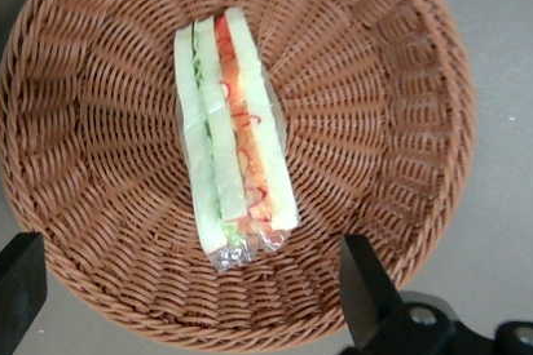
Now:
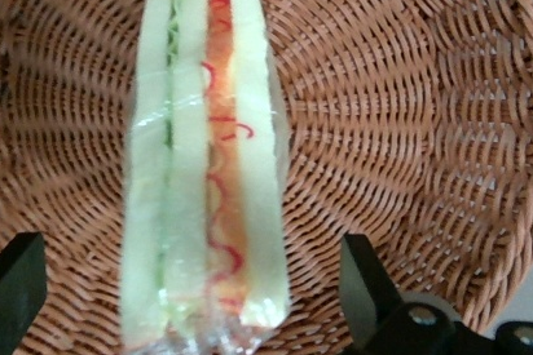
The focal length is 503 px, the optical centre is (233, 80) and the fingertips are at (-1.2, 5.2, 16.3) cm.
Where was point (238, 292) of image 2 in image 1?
[267, 211]
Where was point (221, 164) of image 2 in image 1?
[244, 140]
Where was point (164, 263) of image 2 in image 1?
[220, 202]
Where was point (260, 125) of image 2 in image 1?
[264, 114]
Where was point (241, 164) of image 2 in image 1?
[256, 138]
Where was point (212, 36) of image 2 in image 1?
[224, 63]
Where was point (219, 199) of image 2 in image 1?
[246, 161]
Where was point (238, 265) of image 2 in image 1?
[265, 196]
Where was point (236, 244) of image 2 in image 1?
[261, 185]
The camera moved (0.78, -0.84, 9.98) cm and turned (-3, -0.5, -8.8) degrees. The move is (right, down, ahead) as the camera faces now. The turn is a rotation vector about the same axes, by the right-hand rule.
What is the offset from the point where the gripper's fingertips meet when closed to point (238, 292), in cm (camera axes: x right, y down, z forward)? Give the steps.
In image 1: (267, 211)
Lens distortion: small
With the camera's turn undone = (267, 211) rotated by (3, 0.5, 8.8) degrees = (253, 187)
Parallax in y = 187 - 292 = -105 px
Pixels from centre = 187 - 80 = 107 px
Depth = (focal length * move down - pixels from centre * move ahead) / parallax = (503 * (-0.84) - 107 * 9.98) / (-105) = (-422.52 - 1067.86) / (-105) = -1490.38 / (-105) = 14.2 cm
Right of the camera = (x - centre x) * depth / focal length = (238 - 233) * 14.2 / 503 = 0.1 cm
Down from the camera = (y - centre y) * depth / focal length = (292 - 80) * 14.2 / 503 = 6.0 cm
Offset = (right, down, depth) - fingertips = (0.1, 6.0, 14.2) - (-1.2, 5.2, 16.3) = (1.3, 0.8, -2.1) cm
Is that point where the fingertips would close? yes
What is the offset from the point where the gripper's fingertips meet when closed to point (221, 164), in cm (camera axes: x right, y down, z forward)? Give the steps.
In image 1: (244, 140)
Lens distortion: small
With the camera's turn undone = (244, 140) rotated by (3, 0.5, 8.8) degrees = (241, 115)
Parallax in y = 115 - 164 = -49 px
Pixels from centre = 115 - 80 = 35 px
Depth = (focal length * move down - pixels from centre * move ahead) / parallax = (503 * (-0.84) - 35 * 9.98) / (-49) = (-422.52 - 349.3) / (-49) = -771.82 / (-49) = 15.8 cm
Right of the camera = (x - centre x) * depth / focal length = (221 - 233) * 15.8 / 503 = -0.4 cm
Down from the camera = (y - centre y) * depth / focal length = (164 - 80) * 15.8 / 503 = 2.6 cm
Offset = (right, down, depth) - fingertips = (-0.4, 2.6, 15.8) - (-1.2, 5.2, 16.3) = (0.8, -2.6, -0.5) cm
Is that point where the fingertips would close? no
